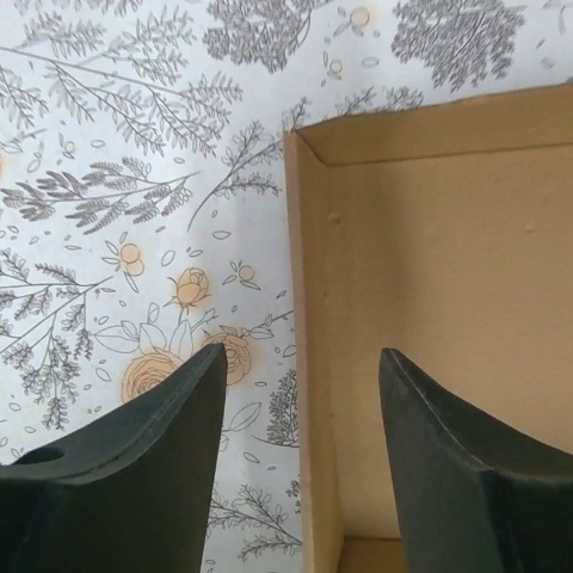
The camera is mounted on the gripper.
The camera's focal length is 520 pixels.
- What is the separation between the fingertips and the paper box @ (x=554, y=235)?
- 145 mm away.
